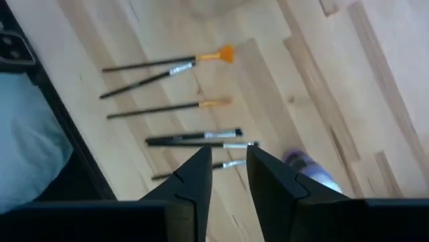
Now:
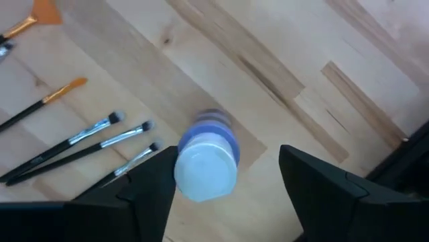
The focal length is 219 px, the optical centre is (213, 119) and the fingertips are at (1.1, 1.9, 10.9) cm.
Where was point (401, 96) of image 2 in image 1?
[416, 189]
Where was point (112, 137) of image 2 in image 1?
[231, 143]
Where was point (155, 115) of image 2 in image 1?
[263, 140]
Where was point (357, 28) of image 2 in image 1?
[407, 140]
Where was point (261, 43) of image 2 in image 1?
[347, 125]
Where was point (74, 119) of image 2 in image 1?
[210, 123]
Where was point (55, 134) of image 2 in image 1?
[194, 128]
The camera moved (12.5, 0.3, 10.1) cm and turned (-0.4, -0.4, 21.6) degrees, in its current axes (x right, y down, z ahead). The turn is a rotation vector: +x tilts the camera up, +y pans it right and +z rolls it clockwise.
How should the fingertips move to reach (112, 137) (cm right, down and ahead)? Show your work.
Match in image 1: (231, 143)
Lens distortion: small
Without the rotation = (231, 143) rotated by (0.4, 0.4, -21.6) degrees = (240, 133)
Parallax in x = 240 - 112 = 128 px
Pixels from centre = 240 - 213 = 27 px
Depth = (focal length * move right - pixels from centre * move ahead) / parallax = (219 * 12.5 - 27 * 10.1) / 128 = (2737.5 - 272.7) / 128 = 2464.8 / 128 = 19.3 cm
Right of the camera = (x - centre x) * depth / focal length = (112 - 213) * 19.3 / 219 = -8.9 cm
Down from the camera = (y - centre y) * depth / focal length = (137 - 119) * 19.3 / 219 = 1.6 cm
From the fingertips = (right, down, depth) - fingertips = (-8.9, 1.6, 19.3) - (1.1, 1.9, 10.9) = (-10.0, -0.3, 8.4) cm
Would closing now pinch that exact spot? no
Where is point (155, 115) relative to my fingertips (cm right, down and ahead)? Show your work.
Match in image 1: (263, 140)
Lens distortion: small
Without the rotation = (263, 140) rotated by (0.4, 0.4, -21.6) degrees = (269, 118)
Parallax in x = 269 - 155 = 114 px
Pixels from centre = 269 - 213 = 56 px
Depth = (focal length * move right - pixels from centre * move ahead) / parallax = (219 * 12.5 - 56 * 10.1) / 114 = (2737.5 - 565.6) / 114 = 2171.9 / 114 = 19.1 cm
Right of the camera = (x - centre x) * depth / focal length = (155 - 213) * 19.1 / 219 = -5.1 cm
Down from the camera = (y - centre y) * depth / focal length = (115 - 119) * 19.1 / 219 = -0.3 cm
From the fingertips = (right, down, depth) - fingertips = (-5.1, -0.3, 19.1) - (1.1, 1.9, 10.9) = (-6.2, -2.2, 8.2) cm
Would closing now pinch that exact spot? no
